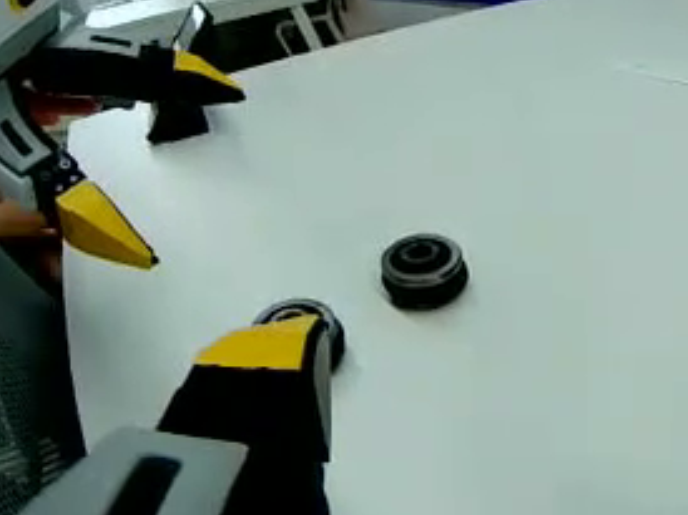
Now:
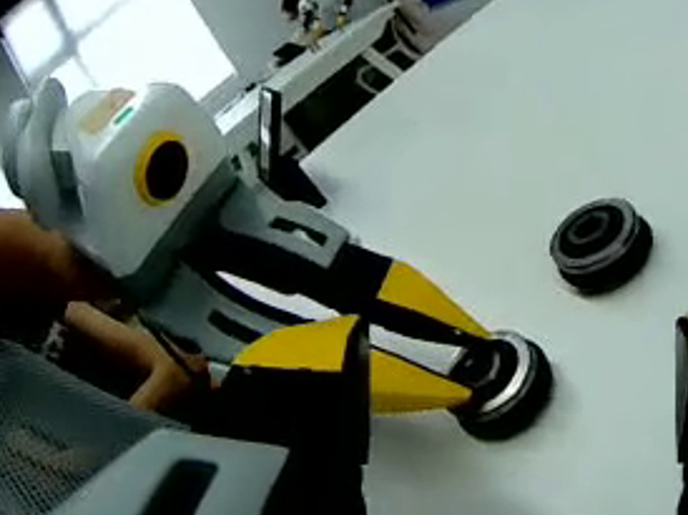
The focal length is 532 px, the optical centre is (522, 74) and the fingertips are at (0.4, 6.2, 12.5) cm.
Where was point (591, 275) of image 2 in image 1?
[407, 289]
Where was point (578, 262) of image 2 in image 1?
[400, 275]
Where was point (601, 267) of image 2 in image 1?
[417, 287]
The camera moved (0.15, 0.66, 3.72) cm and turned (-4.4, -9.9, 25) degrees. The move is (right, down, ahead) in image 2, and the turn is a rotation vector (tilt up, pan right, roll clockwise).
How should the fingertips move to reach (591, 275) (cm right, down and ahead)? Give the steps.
Same point in image 1: (407, 289)
Lens distortion: too large to triangulate
Depth ≈ 20.4 cm
Right of the camera ≈ 2.8 cm
Down from the camera ≈ 8.2 cm
Offset = (right, down, depth) - fingertips = (2.8, 8.2, 20.4) - (0.4, 6.2, 12.5) = (2.4, 2.0, 7.9) cm
If I closed now, would that point be between the fingertips? no
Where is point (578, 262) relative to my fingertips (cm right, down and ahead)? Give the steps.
Same point in image 1: (400, 275)
Lens distortion: too large to triangulate
Depth ≈ 20.6 cm
Right of the camera ≈ 2.3 cm
Down from the camera ≈ 7.7 cm
Offset = (right, down, depth) - fingertips = (2.3, 7.7, 20.6) - (0.4, 6.2, 12.5) = (1.9, 1.5, 8.1) cm
If I closed now, would that point be between the fingertips? no
